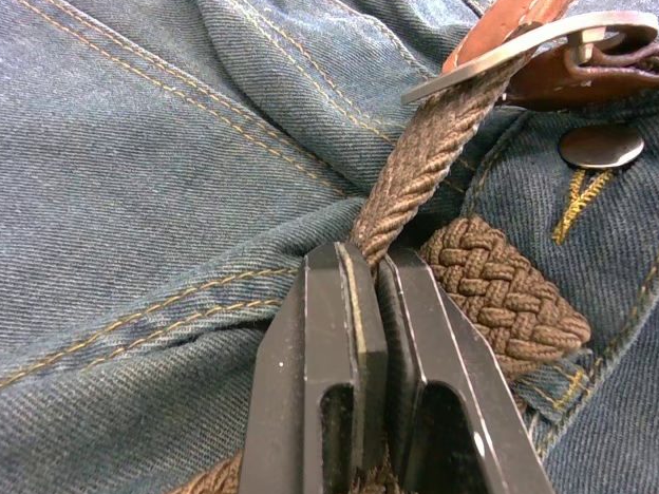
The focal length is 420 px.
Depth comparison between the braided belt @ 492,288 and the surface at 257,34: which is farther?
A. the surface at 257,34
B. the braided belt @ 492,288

A.

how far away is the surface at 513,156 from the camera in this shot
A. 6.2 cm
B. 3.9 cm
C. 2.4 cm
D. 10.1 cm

D.

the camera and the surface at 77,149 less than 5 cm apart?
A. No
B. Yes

A.

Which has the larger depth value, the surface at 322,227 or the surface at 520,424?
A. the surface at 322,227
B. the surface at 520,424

A.

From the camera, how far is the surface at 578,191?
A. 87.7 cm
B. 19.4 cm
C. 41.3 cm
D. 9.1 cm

D.

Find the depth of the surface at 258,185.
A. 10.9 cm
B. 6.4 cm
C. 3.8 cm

A.

